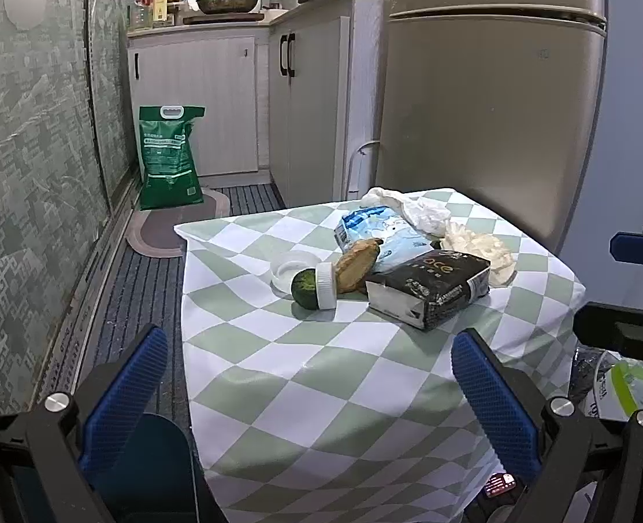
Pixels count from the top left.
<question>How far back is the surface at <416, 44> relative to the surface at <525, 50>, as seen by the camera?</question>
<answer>~7.0 inches.</answer>
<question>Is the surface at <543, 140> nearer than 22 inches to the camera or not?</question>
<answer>Yes.</answer>
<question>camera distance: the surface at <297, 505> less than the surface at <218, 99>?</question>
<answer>Yes.</answer>
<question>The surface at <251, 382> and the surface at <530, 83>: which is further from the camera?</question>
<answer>The surface at <530, 83>.</answer>
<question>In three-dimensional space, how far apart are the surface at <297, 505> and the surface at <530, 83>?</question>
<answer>~15.6 inches.</answer>
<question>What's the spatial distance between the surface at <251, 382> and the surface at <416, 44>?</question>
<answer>~19.8 inches.</answer>
